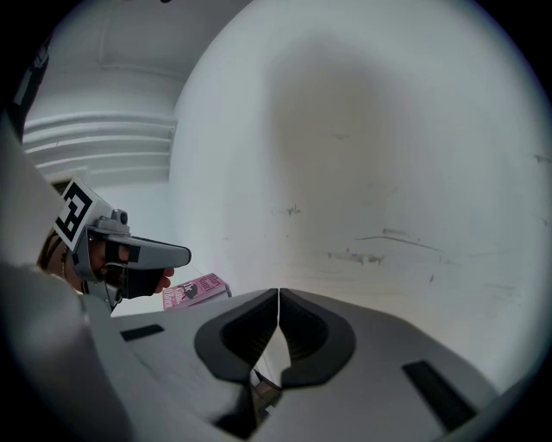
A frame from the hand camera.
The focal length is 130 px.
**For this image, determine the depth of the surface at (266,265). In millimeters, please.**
About 309 mm from the camera.

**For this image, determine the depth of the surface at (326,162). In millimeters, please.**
Close to 187 mm.

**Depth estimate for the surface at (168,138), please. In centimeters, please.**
I'd estimate 102.0 cm.

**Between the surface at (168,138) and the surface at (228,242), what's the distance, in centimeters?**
About 153.5 cm, straight-line.

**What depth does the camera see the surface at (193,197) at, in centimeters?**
Around 59.8 cm.

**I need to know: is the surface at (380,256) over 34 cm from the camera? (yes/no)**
no

